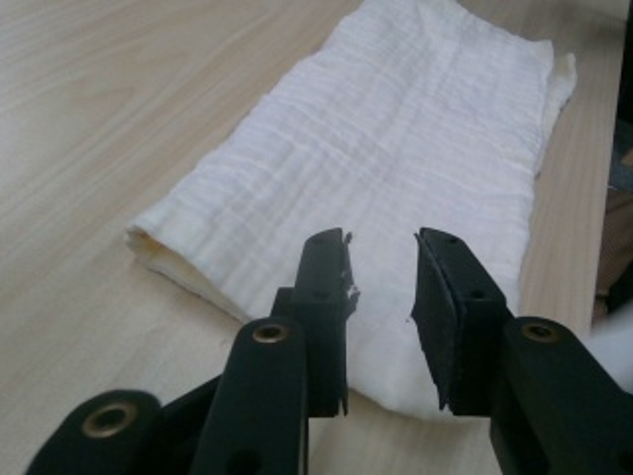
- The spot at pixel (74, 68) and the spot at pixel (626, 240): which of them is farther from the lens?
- The spot at pixel (626, 240).
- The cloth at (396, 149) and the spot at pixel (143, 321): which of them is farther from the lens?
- The cloth at (396, 149).
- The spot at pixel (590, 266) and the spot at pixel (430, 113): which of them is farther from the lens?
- The spot at pixel (430, 113).
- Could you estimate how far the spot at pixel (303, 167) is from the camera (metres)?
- 0.196 m.
